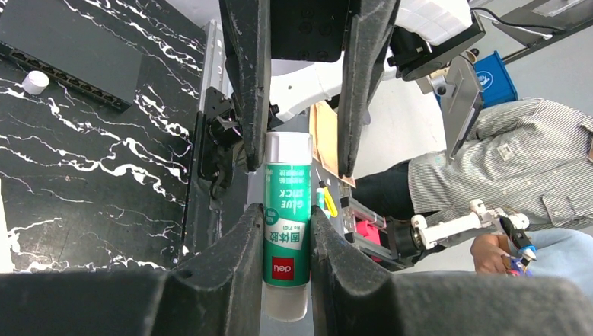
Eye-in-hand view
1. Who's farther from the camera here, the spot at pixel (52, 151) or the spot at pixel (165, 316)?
spot at pixel (52, 151)
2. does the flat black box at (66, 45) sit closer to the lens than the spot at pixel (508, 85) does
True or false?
True.
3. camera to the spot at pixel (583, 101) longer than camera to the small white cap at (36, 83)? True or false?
True.
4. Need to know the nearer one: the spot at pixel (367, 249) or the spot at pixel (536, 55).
spot at pixel (367, 249)
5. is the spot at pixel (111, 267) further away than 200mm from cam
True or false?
True.
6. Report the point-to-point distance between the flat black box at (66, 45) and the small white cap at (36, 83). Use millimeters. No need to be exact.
72
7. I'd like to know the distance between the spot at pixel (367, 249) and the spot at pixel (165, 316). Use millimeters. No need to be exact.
939
